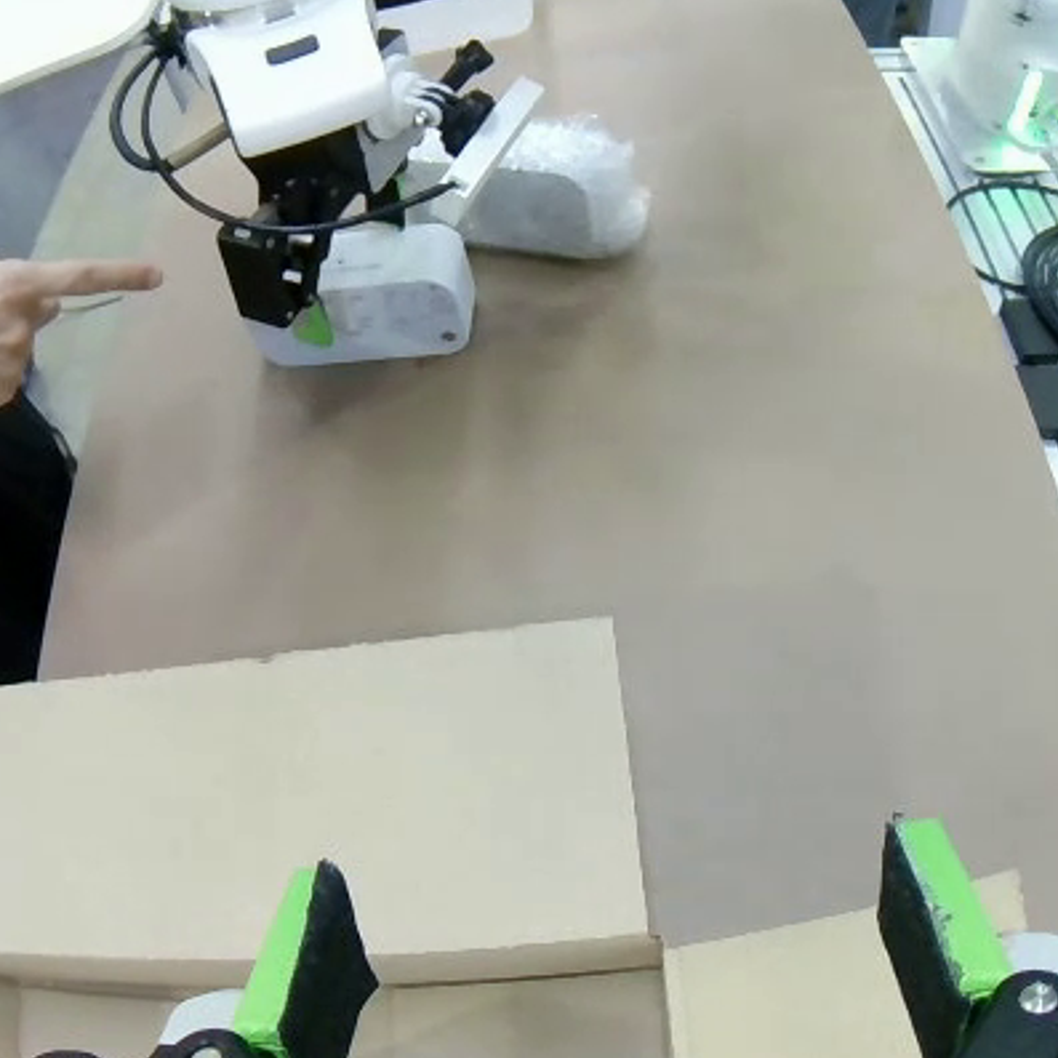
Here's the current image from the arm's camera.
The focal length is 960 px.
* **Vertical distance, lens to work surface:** 0.451 m
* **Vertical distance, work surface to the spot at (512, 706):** 0.116 m
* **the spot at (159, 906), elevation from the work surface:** 0.113 m
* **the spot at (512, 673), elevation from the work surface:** 0.116 m
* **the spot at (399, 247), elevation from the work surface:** 0.071 m
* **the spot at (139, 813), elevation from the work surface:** 0.115 m
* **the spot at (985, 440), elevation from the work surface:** 0.000 m
